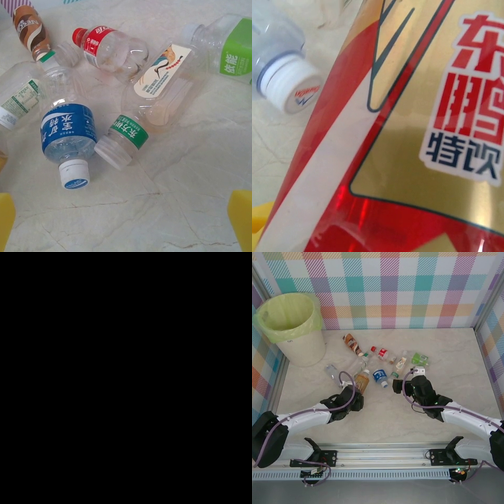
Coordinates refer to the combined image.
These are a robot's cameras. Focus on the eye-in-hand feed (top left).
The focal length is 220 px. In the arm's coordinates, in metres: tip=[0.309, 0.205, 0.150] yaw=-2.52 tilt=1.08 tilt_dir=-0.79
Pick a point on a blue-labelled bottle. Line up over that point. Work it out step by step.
Blue-labelled bottle: at (69, 132)
Where the gripper would land: (163, 237)
Offset right in the image ≈ -0.079 m
Offset up in the image ≈ 0.094 m
Image right, in the arm's axes = (cos(yaw), sin(yaw)) = (cos(-2.52), sin(-2.52)) = (-0.813, -0.582)
Image up, in the arm's axes = (-sin(yaw), cos(yaw)) = (0.582, -0.813)
Move = offset right × image right + offset up × image up = -0.079 × (-0.813, -0.582) + 0.094 × (0.582, -0.813) = (0.119, -0.030) m
New position = tip + move = (0.309, 0.205) + (0.119, -0.030) = (0.428, 0.175) m
Length of the move = √(0.119² + (-0.030)²) = 0.123 m
Lined up before moving (within 0.02 m)? 0.123 ≥ 0.02, so no
